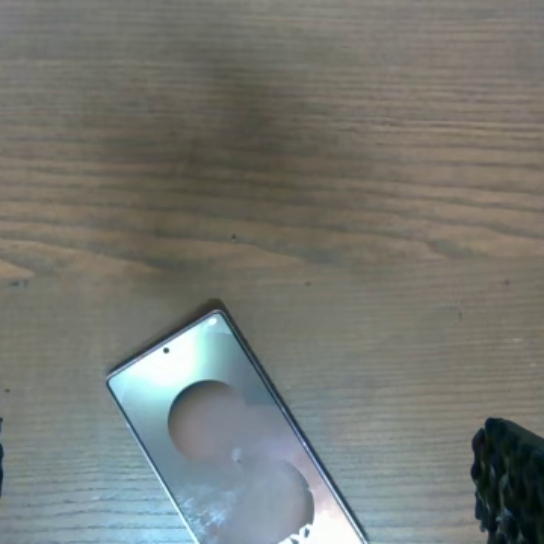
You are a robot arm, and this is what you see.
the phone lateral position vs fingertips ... 0.8 centimetres to the left
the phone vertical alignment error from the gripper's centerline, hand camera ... 13.8 centimetres down
